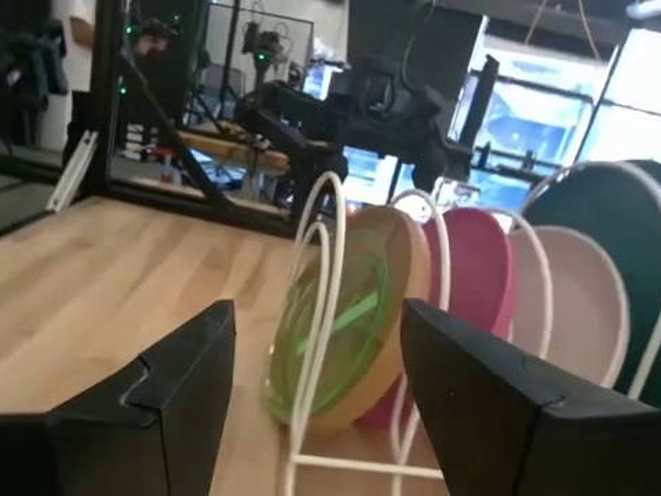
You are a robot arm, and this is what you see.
At what distance from the camera does point (131, 349) appear? Reply in plain English.
From the lens, point (131, 349) is about 37.3 cm away.

From the camera, how far is point (441, 150)? Reply in plain English.
Point (441, 150) appears at a camera distance of 64.1 cm.

does point (35, 272) sit closer to the lens than point (44, 375) does
(Y/N)
N

From the camera's point of view, is point (54, 221) or point (124, 76) farther away? Reply in plain English.
Between point (54, 221) and point (124, 76), the one that lies farther from the camera is point (124, 76).

Where along the depth axis is point (533, 403), counting from the camera? Reply in plain English.
Relative to the camera, point (533, 403) sits at a depth of 6.4 cm.

